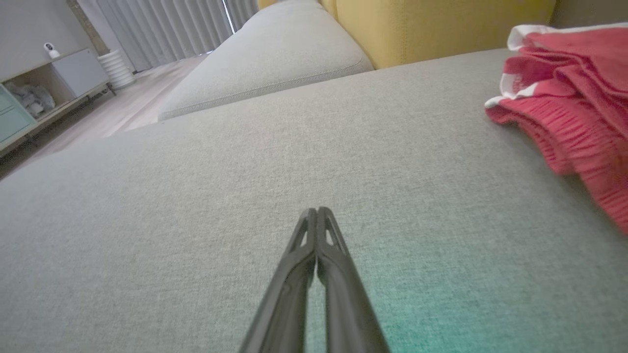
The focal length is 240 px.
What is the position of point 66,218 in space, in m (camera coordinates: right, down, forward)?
(-0.238, 0.022, 0.224)

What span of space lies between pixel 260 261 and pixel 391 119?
167 millimetres

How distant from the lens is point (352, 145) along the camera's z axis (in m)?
0.203

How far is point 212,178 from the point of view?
0.211 meters

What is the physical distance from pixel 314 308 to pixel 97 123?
8.410 feet

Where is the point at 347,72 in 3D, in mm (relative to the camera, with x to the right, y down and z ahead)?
(74, -275, 533)

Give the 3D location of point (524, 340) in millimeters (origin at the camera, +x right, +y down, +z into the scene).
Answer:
(88, 61, 97)

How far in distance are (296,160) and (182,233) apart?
0.337ft

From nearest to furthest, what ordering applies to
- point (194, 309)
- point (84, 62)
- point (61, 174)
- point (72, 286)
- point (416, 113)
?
1. point (194, 309)
2. point (72, 286)
3. point (416, 113)
4. point (61, 174)
5. point (84, 62)

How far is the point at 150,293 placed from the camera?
14.7 centimetres

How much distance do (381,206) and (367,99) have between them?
156 mm

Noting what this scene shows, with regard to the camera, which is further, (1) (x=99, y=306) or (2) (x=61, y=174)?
(2) (x=61, y=174)

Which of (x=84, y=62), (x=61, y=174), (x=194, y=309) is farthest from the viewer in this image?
(x=84, y=62)

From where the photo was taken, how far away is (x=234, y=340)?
12.1 centimetres

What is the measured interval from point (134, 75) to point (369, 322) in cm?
437.4

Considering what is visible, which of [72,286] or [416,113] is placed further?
[416,113]

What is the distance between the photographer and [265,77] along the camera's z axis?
0.547m

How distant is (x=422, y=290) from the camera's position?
118 millimetres

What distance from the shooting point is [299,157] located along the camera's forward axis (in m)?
0.207

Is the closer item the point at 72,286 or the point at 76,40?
the point at 72,286

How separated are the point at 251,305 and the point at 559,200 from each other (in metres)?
0.183

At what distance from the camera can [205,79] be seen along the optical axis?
60.5cm

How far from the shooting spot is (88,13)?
2.609 metres
